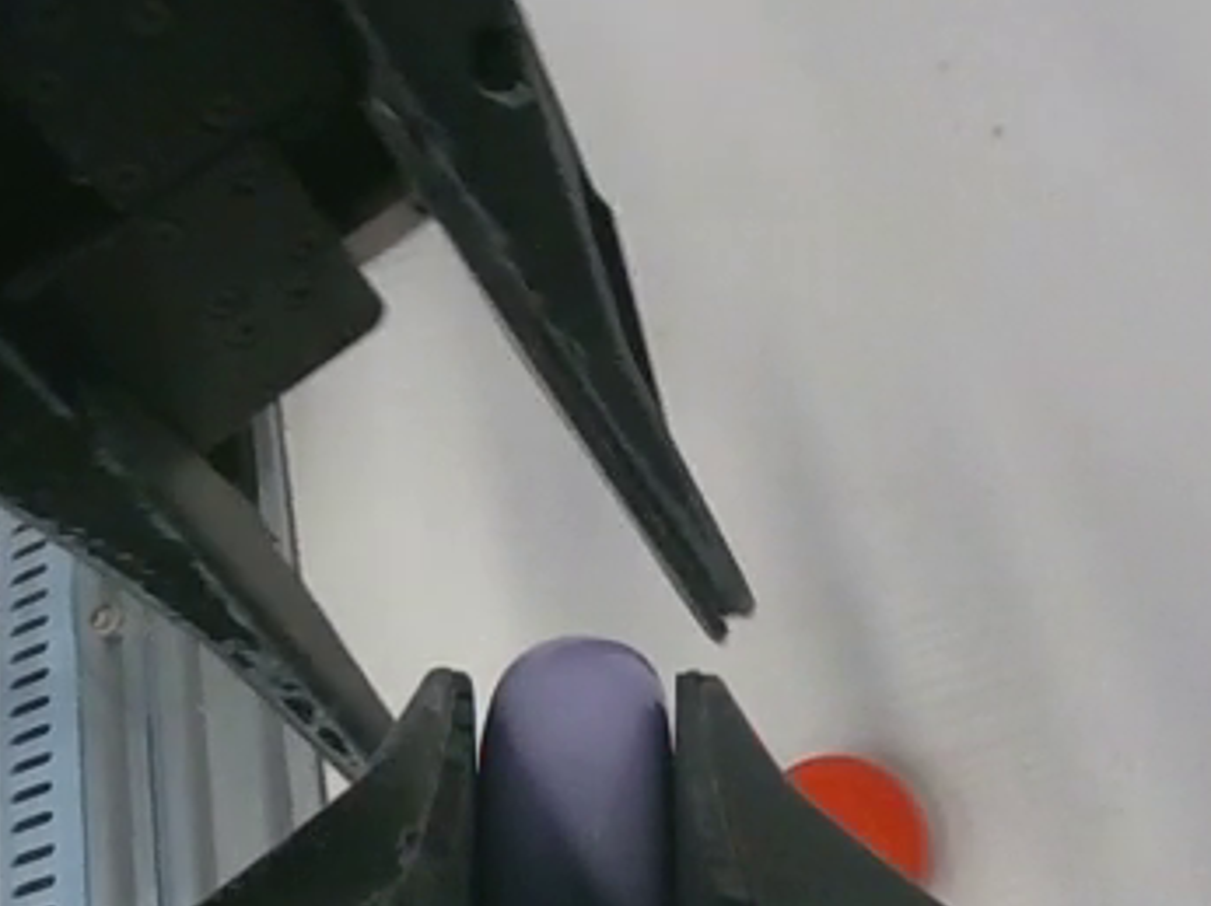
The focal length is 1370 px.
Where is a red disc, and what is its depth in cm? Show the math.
Position in the image: (852, 788)
Opposite edges: (812, 758), (928, 848)
Size in the image = sqrt((928 - 812)^2 + (848 - 758)^2) = 147 px
Physical size ≈ 3.9 cm
Distance from the camera = focal length * physical size / size in the image = 1370 * 3.9 / 147 = 36.3 cm
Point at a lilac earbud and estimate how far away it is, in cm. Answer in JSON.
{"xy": [572, 816], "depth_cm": 13.3}
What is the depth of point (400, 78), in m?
0.16
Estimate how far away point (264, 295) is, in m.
0.20
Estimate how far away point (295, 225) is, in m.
0.20
